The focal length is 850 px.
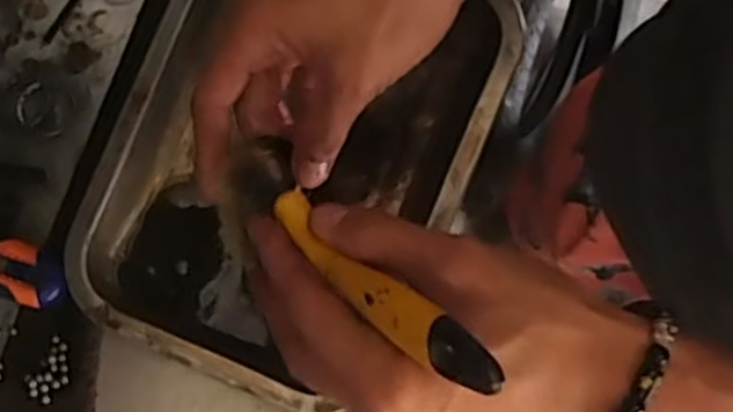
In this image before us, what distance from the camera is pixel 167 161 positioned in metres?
0.484

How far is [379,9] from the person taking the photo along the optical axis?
1.187 feet

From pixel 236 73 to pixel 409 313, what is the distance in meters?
0.149

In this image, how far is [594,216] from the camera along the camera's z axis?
0.591 meters

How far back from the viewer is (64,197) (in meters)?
0.495

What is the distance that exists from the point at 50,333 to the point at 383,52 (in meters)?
0.251

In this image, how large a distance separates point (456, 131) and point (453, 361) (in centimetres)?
22.7

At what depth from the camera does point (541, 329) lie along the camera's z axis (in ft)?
1.019

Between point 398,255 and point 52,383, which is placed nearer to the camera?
point 398,255

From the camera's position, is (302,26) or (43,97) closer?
(302,26)

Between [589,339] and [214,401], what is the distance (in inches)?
9.30

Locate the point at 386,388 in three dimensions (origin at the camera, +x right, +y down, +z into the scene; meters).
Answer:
(0.007, 0.068, 0.315)

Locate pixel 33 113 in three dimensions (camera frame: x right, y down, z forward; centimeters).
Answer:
(-20.6, -5.7, 50.6)

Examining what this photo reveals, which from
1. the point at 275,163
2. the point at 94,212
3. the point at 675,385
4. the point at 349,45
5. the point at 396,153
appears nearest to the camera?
the point at 675,385

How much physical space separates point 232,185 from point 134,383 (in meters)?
0.148

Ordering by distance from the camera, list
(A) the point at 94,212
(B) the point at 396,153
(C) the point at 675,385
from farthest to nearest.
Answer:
(B) the point at 396,153
(A) the point at 94,212
(C) the point at 675,385

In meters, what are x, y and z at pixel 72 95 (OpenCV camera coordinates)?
(-0.182, -0.069, 0.511)

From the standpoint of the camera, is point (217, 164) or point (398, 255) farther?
point (217, 164)

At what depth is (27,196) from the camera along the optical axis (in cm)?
48.7

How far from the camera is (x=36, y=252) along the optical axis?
465 millimetres

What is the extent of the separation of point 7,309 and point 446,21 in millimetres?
292

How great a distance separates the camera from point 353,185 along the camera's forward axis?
0.501m

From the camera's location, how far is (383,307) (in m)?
0.311
